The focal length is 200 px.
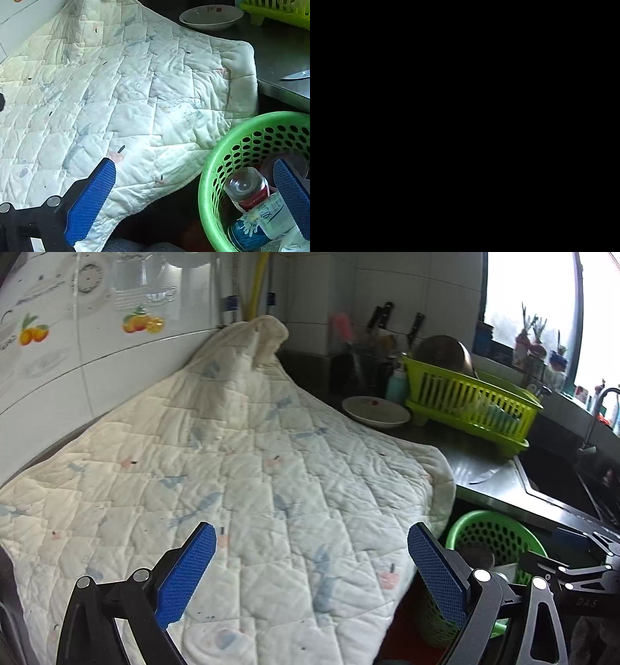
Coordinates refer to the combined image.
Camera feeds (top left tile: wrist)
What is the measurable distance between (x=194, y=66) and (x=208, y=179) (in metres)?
0.210

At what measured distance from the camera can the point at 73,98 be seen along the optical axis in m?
0.403

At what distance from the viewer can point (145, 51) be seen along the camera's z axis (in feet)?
1.474

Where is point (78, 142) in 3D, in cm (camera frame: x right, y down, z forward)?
(-12.6, 2.8, 31.2)

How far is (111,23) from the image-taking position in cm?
54.7

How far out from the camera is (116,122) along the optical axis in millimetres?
318

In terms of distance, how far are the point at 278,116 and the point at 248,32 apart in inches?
10.28

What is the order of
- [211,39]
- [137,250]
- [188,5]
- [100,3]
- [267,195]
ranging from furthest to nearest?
[188,5] > [100,3] > [211,39] > [137,250] > [267,195]

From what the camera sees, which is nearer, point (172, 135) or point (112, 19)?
point (172, 135)

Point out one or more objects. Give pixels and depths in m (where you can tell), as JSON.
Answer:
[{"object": "round green perforated plastic basket", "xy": [216, 213]}, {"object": "blue-printed can", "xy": [250, 234], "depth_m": 0.232}]

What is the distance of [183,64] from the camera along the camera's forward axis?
0.373m

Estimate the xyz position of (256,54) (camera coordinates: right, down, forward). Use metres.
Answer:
(0.206, -0.145, 0.352)

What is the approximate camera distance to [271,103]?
12.34 inches

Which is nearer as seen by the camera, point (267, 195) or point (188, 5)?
point (267, 195)

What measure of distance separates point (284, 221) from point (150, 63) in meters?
0.380

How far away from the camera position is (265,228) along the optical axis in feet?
0.732

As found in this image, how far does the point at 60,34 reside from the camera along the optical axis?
0.531 metres

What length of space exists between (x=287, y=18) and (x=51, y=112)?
58.4cm
